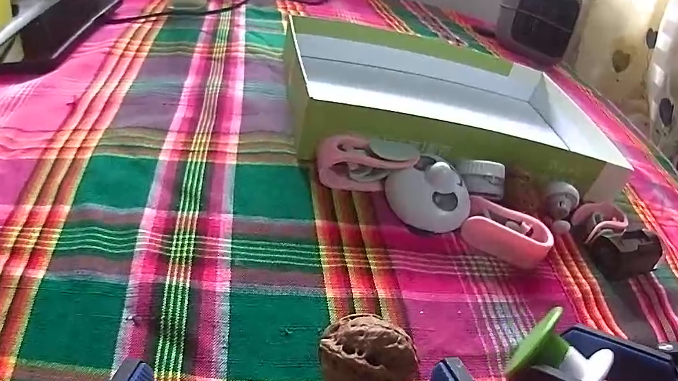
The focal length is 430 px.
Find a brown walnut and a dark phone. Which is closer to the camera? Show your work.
Brown walnut: pixel (368, 362), depth ≈ 12.0 cm
Dark phone: pixel (58, 32), depth ≈ 28.2 cm
Depths: 12.0 < 28.2
Closer to the camera: brown walnut
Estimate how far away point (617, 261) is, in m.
0.187
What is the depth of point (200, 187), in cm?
19.2
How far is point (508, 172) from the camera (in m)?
0.204
